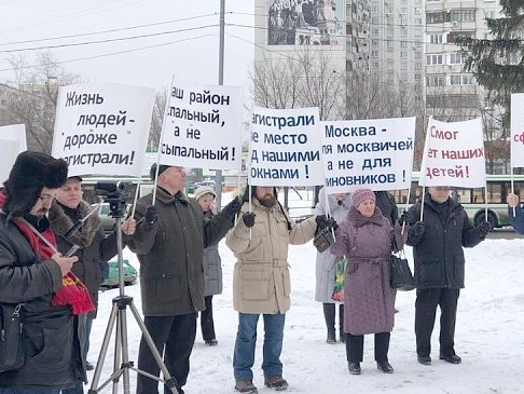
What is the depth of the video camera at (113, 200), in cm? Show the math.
Opposite edges: (115, 182), (115, 219)
True size: about 25.2 cm
Apparent size = 219 - 182 = 37 px
Focal length: about 810 px
Distance from the camera = focal length * true size / apparent size = 810 * 25.2 / 37 = 551.7 cm
